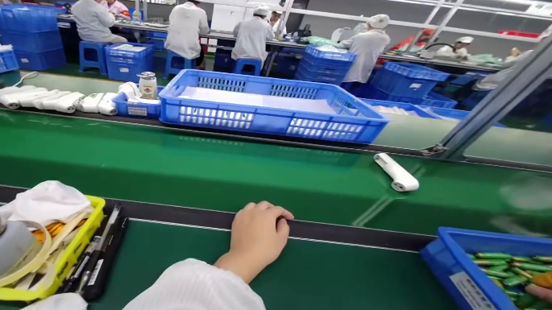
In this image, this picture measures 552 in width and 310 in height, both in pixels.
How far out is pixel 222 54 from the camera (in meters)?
4.16

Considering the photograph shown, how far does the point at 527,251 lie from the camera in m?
0.50

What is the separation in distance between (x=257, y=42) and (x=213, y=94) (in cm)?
259.2

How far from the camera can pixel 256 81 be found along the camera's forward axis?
0.95 m

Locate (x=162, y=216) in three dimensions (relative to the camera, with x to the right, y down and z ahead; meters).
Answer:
(-0.177, 0.128, 0.378)

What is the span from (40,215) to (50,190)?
4.1 centimetres

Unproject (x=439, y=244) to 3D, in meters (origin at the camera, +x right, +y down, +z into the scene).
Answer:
(0.213, 0.159, 0.432)

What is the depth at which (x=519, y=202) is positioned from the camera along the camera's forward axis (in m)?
1.73

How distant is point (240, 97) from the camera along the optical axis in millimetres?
938

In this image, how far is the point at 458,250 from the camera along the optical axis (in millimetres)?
402

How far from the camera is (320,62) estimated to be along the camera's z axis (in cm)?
299.2

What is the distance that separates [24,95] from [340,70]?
3284 millimetres

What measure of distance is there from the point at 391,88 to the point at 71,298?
4103mm

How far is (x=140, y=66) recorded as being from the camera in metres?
2.72

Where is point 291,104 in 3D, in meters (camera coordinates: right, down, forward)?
(0.055, -0.267, 1.019)

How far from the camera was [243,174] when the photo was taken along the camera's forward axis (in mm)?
738
